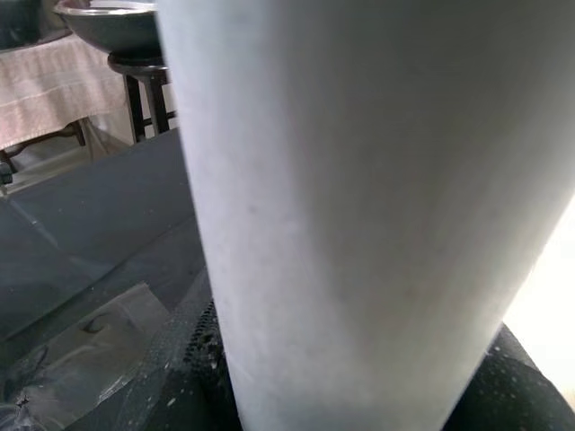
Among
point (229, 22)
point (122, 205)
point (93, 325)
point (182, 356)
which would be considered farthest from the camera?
point (122, 205)

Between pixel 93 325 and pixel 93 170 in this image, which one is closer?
pixel 93 325

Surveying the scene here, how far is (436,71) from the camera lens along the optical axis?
3.8 cm

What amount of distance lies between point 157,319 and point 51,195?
192 mm

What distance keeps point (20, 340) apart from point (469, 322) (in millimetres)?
278

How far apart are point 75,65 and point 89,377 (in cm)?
100.5

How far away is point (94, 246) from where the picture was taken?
29.5 cm

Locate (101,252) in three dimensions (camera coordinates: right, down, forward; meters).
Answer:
(-0.149, 0.032, 0.289)

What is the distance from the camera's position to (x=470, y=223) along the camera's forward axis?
46mm

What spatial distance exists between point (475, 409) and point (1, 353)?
0.907ft

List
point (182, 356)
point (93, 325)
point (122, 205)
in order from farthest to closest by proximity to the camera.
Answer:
1. point (122, 205)
2. point (93, 325)
3. point (182, 356)

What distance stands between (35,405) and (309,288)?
236mm

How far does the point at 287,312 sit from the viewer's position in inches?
2.10

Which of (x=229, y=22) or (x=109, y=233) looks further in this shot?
(x=109, y=233)

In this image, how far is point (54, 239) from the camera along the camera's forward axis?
0.988 ft

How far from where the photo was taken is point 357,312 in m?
0.052

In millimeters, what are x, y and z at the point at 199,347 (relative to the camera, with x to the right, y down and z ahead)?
(-15, 23, 63)

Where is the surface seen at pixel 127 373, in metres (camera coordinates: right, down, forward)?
(-0.097, 0.097, 0.219)

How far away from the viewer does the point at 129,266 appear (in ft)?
0.915

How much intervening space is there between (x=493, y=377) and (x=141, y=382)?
6.0cm

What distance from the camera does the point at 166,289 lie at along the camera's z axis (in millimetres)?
262

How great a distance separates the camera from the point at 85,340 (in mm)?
234
